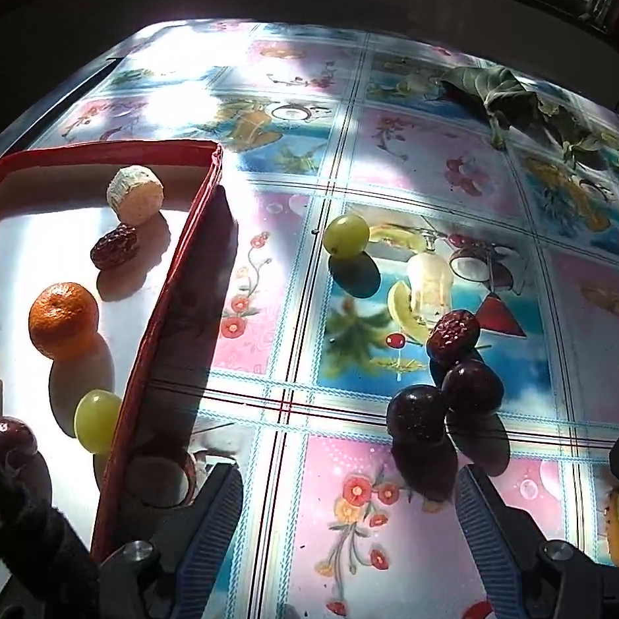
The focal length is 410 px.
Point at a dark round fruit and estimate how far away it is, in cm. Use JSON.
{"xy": [417, 407], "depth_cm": 15.9}
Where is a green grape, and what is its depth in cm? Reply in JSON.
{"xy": [98, 407], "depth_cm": 13.5}
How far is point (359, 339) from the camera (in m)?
0.194
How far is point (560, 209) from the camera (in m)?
0.280
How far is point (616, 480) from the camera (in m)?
0.175
